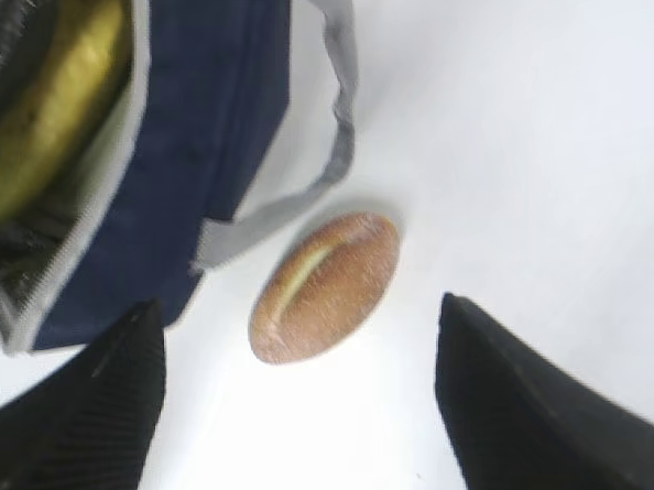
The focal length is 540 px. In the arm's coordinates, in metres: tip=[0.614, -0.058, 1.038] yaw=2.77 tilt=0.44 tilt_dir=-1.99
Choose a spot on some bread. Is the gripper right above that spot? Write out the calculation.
Bread: pixel (328, 278)
Where the gripper would land: (284, 274)
Error right in the image ≈ 0.025 m
Error up in the image ≈ -0.002 m
Image right, in the arm's axes = (cos(yaw), sin(yaw)) = (cos(2.77), sin(2.77)) = (-0.932, 0.363)
Image up, in the arm's axes = (-sin(yaw), cos(yaw)) = (-0.363, -0.932)
Move = error right × image right + error up × image up = 0.025 × (-0.932, 0.363) + (-0.002) × (-0.363, -0.932) = (-0.023, 0.011) m
New position = tip + move = (0.614, -0.058) + (-0.023, 0.011) = (0.591, -0.047) m
Length of the move = √((-0.023)² + 0.011²) = 0.025 m
Lined up (within 0.02 m)? 0.025 ≥ 0.02, so no
